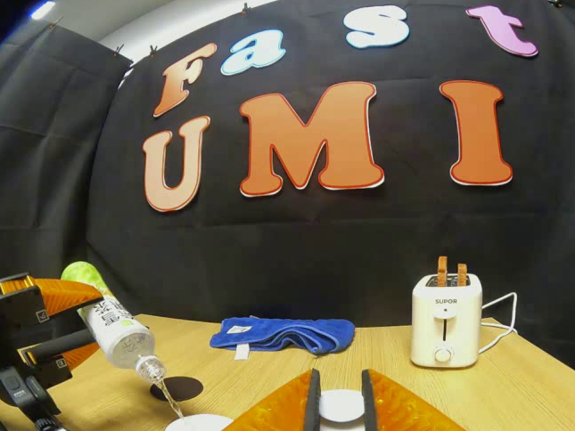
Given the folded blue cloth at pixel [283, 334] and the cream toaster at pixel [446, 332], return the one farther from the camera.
The folded blue cloth.
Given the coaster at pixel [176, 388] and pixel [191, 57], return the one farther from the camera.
Pixel [191, 57].
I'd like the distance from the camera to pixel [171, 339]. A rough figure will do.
64 centimetres.
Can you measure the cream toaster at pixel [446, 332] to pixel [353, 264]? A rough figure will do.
30 centimetres.
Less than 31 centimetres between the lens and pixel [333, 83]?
No.
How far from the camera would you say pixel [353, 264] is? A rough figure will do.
63 centimetres.
